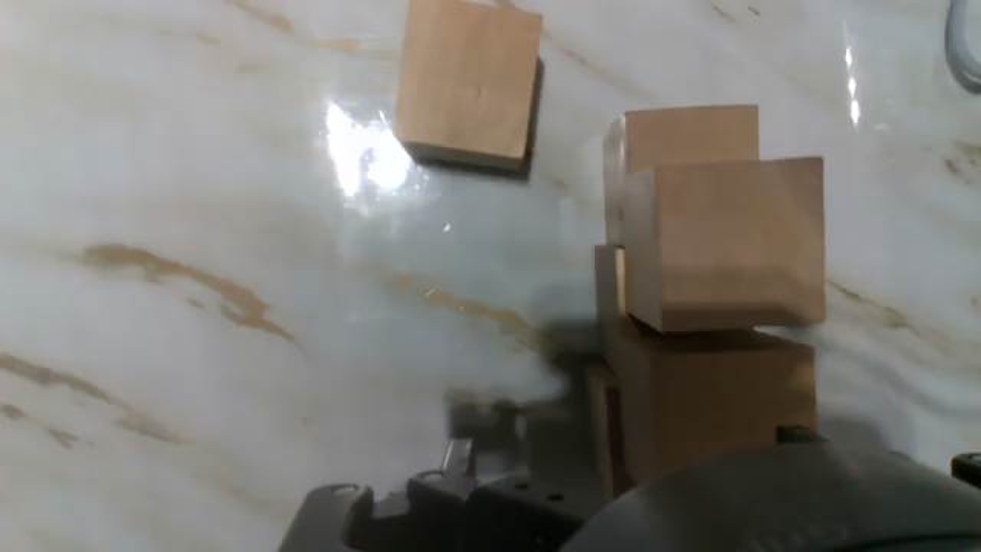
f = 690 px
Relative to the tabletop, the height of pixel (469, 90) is 2.3 inches.
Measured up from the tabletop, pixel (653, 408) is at 4.4 inches.
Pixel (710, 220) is 4.7 inches above the tabletop.
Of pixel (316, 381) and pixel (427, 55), pixel (427, 55) is higher.
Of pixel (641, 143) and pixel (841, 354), pixel (641, 143) is higher.
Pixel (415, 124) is 2.3 inches above the tabletop.
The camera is 14.1 inches above the tabletop.
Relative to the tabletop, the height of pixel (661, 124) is 2.4 inches.
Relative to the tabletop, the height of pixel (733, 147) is 2.4 inches.
